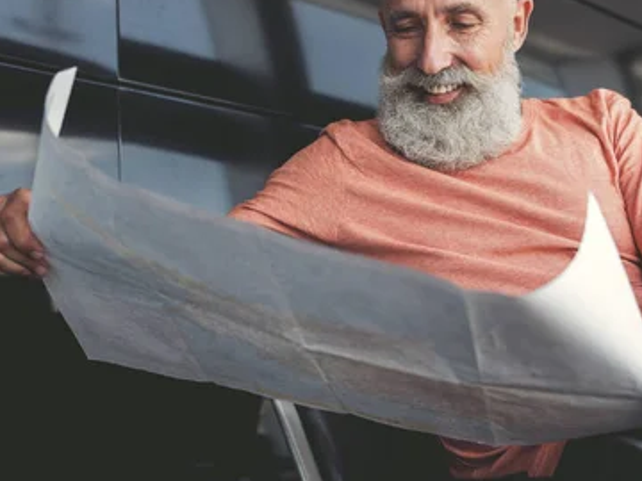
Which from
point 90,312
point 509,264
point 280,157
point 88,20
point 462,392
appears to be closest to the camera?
point 462,392

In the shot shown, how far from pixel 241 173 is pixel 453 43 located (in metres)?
0.71

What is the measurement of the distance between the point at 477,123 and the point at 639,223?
28 cm

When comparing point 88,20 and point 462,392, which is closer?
point 462,392

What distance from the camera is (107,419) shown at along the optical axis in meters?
1.68

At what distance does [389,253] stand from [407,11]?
404 millimetres

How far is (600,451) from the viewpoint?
0.69 metres

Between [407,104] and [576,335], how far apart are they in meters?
0.91

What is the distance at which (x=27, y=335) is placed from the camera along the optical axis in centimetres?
159

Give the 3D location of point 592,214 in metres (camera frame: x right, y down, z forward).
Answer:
(0.17, -0.02, 0.57)

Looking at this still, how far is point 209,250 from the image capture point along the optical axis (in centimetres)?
65

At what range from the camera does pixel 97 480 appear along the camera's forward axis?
165cm

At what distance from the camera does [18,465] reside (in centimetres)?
154

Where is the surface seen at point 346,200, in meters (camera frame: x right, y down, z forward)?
(0.04, -0.06, 1.43)

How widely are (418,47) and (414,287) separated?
3.11 ft

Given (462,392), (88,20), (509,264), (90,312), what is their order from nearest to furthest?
(462,392) < (90,312) < (509,264) < (88,20)

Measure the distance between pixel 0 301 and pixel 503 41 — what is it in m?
0.95

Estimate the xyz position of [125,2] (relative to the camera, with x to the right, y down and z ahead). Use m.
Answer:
(-0.39, -0.47, 1.83)

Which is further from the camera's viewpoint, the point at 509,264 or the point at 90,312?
the point at 509,264

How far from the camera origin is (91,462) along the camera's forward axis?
165cm

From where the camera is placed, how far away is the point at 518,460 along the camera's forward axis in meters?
1.10

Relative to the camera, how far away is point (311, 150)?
1.52 m

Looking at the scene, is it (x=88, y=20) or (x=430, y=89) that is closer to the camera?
(x=430, y=89)
